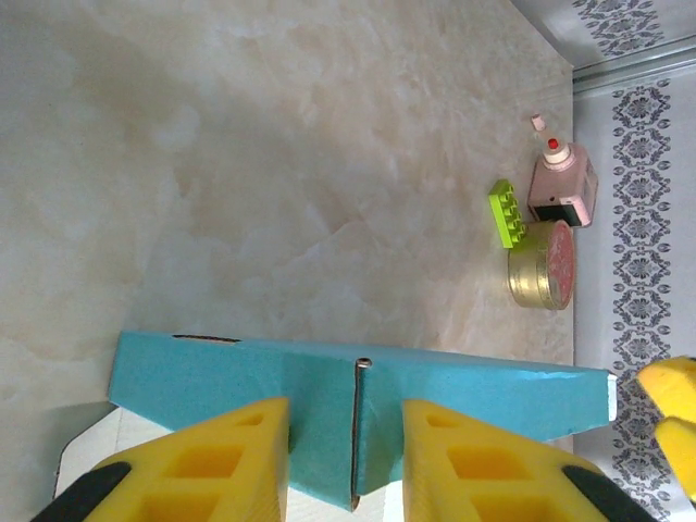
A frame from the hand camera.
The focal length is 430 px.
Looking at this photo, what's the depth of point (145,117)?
7.1in.
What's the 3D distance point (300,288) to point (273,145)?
3.1in.
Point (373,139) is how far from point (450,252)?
5.0in.
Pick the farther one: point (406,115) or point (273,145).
Point (406,115).
